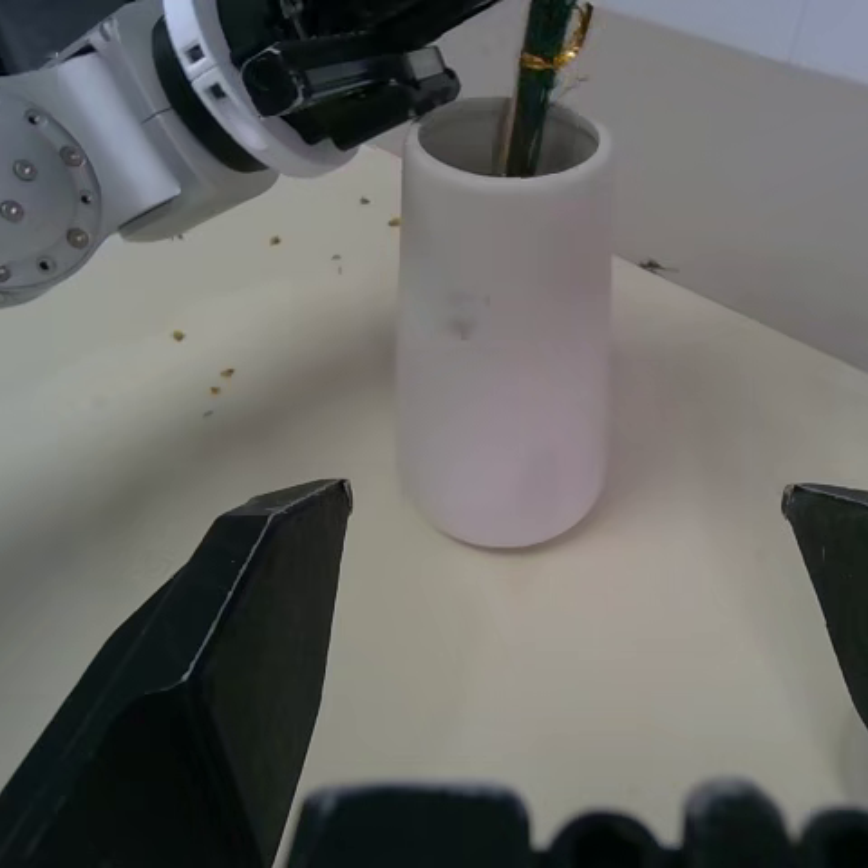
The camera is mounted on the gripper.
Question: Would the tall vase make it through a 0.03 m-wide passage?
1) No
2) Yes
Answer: 1

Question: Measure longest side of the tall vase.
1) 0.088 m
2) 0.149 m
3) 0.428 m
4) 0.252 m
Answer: 2

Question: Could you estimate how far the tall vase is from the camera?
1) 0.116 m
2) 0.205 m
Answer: 2

